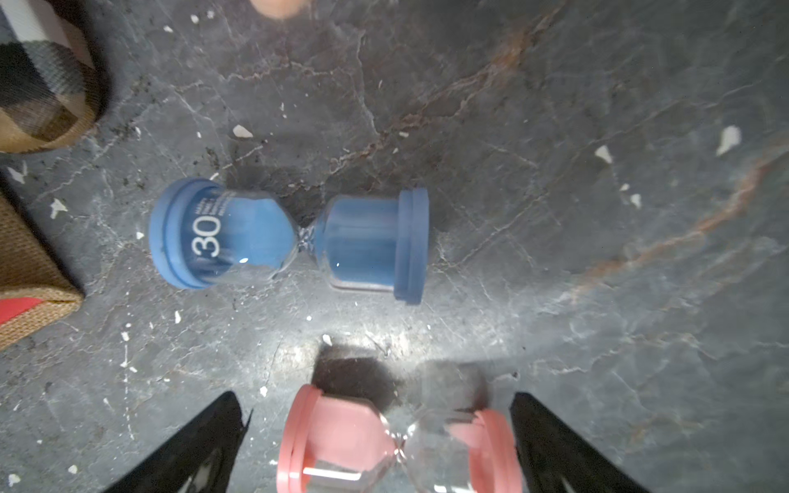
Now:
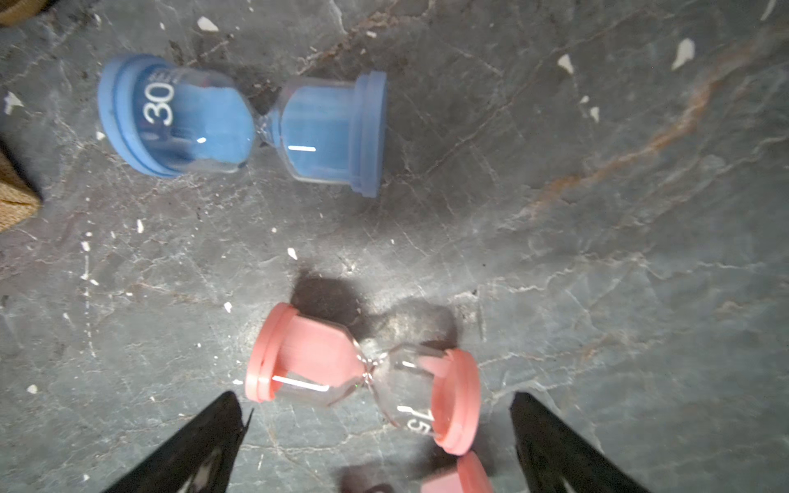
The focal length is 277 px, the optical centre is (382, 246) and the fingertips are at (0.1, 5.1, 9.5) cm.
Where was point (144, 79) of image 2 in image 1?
[191, 208]
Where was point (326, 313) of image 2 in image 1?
[362, 396]
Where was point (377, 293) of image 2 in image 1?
[415, 376]
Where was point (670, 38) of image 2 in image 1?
[713, 126]
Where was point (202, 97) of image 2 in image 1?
[247, 220]
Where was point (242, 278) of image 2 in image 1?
[277, 364]
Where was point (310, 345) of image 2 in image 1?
[338, 429]
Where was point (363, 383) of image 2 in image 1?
[395, 463]
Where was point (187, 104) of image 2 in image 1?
[232, 228]
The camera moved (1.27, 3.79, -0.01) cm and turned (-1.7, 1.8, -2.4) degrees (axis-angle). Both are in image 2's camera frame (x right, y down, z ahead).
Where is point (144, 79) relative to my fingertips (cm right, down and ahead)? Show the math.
Same point in image 1: (191, 208)
Lens distortion: small
Corrected for the turn = (191, 208) rotated by (1.7, -1.8, 2.4) degrees = (179, 190)
Shift in y = 190 - 79 = 111 px
Pixels from centre = 190 - 246 = -56 px
Depth = (focal length * move down - pixels from centre * move ahead) / shift = (277 * 3.79 - (-56) * (-0.01)) / 111 = (1049.83 - 0.56) / 111 = 1049.27 / 111 = 9.5 cm
Right of the camera: about -8.2 cm
Down from the camera: about -5.4 cm
Offset = (right, down, depth) - fingertips = (-8.2, -5.4, 9.5) - (0.1, 5.1, 9.5) = (-8.3, -10.5, 0.0) cm
Is that point where the fingertips would close? no
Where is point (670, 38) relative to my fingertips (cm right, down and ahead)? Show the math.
Same point in image 1: (713, 126)
Lens distortion: small
Corrected for the turn = (713, 126) rotated by (1.7, -1.8, 2.4) degrees = (701, 134)
Shift in y = 134 - 38 = 96 px
Pixels from centre = 134 - 246 = -112 px
Depth = (focal length * move down - pixels from centre * move ahead) / shift = (277 * 3.79 - (-112) * (-0.01)) / 96 = (1049.83 - 1.12) / 96 = 1048.71 / 96 = 10.9 cm
Right of the camera: about 11.4 cm
Down from the camera: about -7.7 cm
Offset = (right, down, depth) - fingertips = (11.4, -7.7, 10.9) - (0.1, 5.1, 9.5) = (11.3, -12.8, 1.4) cm
Is that point where the fingertips would close? no
